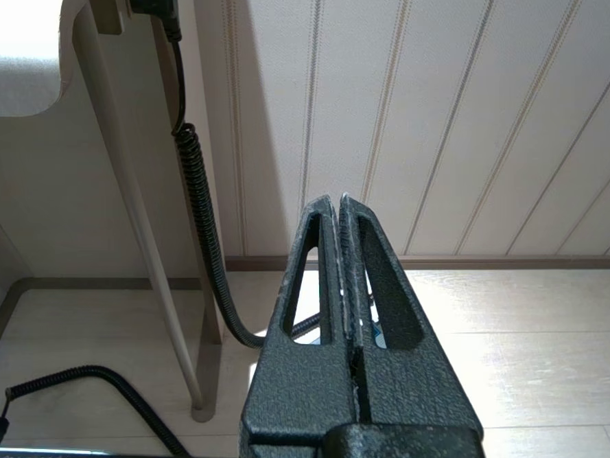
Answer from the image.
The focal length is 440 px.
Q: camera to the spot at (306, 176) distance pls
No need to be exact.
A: 46 in.
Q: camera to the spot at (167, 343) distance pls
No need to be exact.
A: 48 in.
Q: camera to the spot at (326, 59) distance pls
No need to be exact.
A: 36 in.
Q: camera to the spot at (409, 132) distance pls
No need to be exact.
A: 42 in.
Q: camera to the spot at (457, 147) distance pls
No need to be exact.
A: 44 in.
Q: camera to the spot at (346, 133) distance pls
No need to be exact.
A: 42 in.
